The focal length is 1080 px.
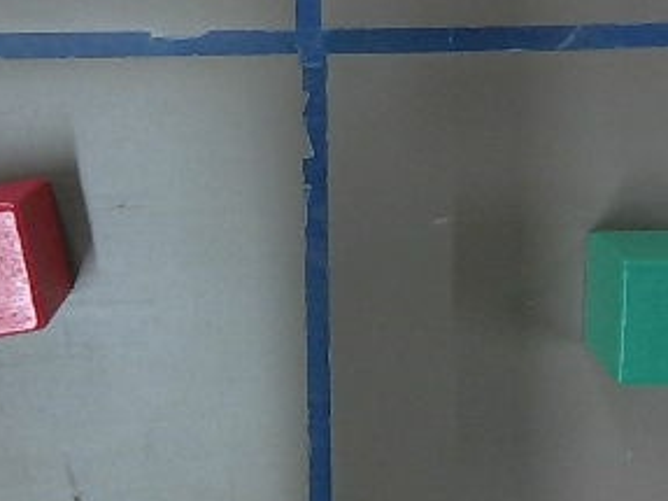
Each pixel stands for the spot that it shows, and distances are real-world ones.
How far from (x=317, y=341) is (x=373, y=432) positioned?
47mm

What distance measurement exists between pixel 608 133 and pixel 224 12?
0.534 feet

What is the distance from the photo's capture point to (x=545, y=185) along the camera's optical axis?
44.2 cm

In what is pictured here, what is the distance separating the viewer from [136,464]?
0.464 m

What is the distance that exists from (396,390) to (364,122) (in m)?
0.115

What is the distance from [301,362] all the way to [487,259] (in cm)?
8.9

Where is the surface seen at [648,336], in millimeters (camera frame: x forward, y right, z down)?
(407, 118, 32)

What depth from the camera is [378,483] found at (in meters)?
0.471

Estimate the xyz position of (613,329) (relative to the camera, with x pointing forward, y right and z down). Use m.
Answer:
(0.415, 0.107, 0.030)

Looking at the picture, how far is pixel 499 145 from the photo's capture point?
43.7cm

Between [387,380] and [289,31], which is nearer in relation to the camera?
[289,31]

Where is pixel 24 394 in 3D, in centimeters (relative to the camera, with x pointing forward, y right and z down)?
(45.5, -12.9, 6.0)

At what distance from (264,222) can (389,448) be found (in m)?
0.113

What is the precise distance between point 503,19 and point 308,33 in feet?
0.256

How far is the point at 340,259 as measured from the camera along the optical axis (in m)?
0.446

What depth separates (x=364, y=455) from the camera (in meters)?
0.468

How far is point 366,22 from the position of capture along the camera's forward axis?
42.3 centimetres

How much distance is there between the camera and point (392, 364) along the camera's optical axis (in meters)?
0.458

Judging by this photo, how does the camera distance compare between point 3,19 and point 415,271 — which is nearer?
point 3,19

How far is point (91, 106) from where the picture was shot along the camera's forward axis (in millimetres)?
427
